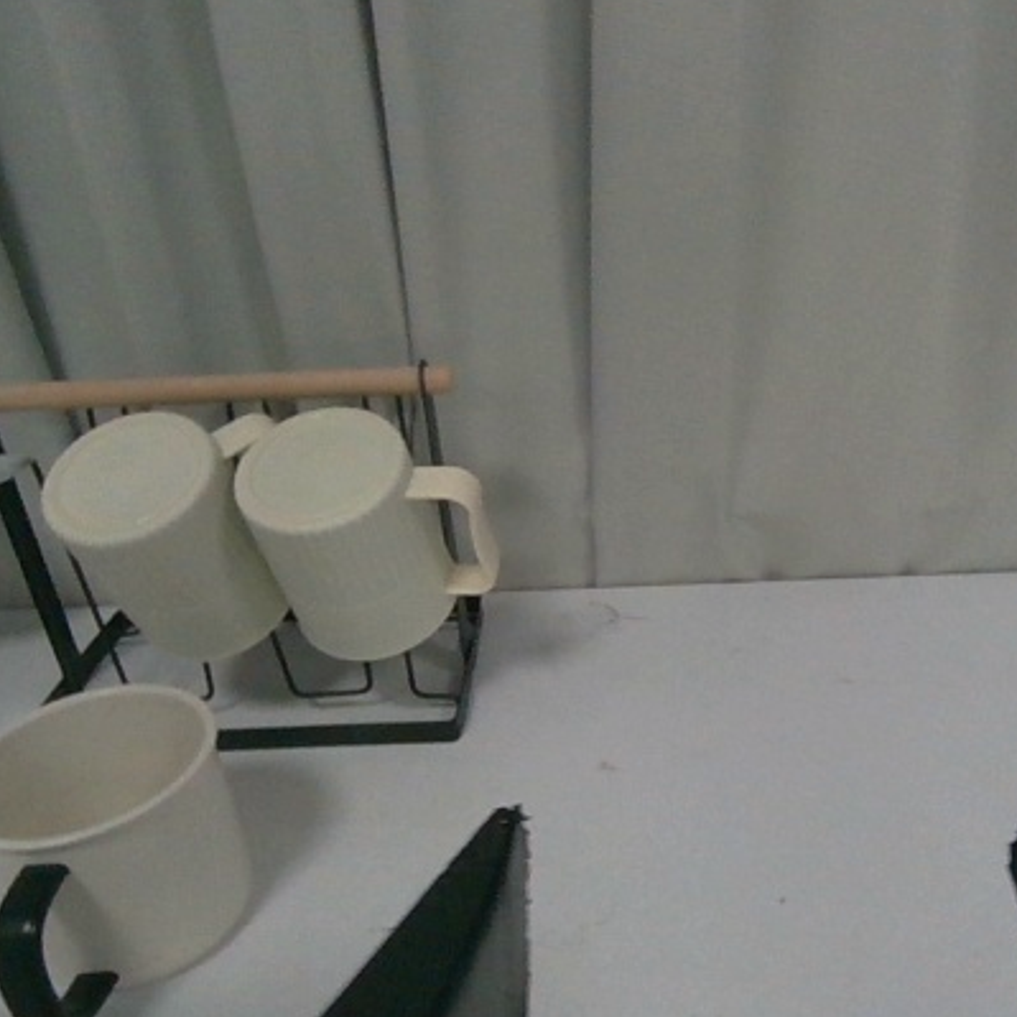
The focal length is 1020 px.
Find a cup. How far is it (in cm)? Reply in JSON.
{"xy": [141, 822], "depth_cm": 35.5}
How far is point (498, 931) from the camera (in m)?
0.085
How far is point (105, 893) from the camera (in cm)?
36.0
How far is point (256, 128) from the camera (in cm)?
46.8
